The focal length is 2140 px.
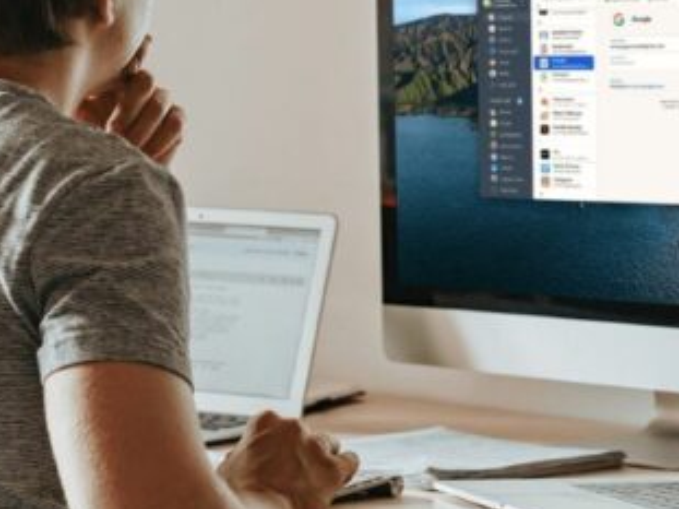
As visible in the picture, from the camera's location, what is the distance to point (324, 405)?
226cm

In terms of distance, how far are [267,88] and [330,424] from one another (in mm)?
560

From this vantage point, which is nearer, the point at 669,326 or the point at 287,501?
the point at 287,501

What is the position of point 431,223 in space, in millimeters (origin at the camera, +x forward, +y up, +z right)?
(2069, 30, 89)

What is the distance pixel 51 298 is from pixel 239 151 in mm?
1299

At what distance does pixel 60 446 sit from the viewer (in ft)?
4.17

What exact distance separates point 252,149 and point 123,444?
1.35 m

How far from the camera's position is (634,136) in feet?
6.24

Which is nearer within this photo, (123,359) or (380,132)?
(123,359)

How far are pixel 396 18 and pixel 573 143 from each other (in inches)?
9.6

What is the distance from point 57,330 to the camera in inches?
50.8

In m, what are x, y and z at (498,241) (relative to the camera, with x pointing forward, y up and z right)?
(2.02, 0.01, 0.15)

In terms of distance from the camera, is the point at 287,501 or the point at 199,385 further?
the point at 199,385

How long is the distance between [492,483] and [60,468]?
54 centimetres

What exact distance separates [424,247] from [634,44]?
1.03 feet

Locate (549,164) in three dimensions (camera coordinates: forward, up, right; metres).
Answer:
(1.97, 0.08, 0.19)

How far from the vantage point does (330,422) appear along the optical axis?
216 centimetres

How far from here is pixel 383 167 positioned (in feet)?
6.91

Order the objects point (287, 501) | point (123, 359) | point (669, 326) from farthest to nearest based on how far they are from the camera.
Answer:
point (669, 326)
point (287, 501)
point (123, 359)

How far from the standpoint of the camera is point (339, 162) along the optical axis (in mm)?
2479

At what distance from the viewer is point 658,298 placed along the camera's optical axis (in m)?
1.90

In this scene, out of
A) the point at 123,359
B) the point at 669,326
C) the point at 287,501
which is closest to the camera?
the point at 123,359

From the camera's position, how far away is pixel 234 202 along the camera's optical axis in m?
2.61
